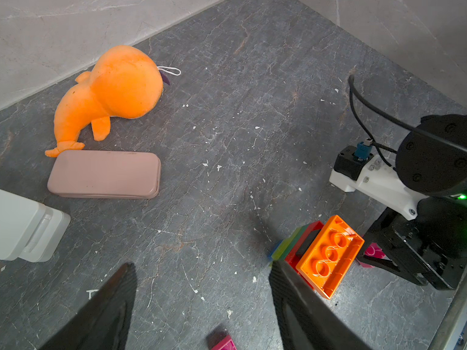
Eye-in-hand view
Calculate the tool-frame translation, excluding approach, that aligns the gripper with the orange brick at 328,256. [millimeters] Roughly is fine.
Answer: 115 to the right and 70 down
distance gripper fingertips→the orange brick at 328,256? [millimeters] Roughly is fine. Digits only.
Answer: 151
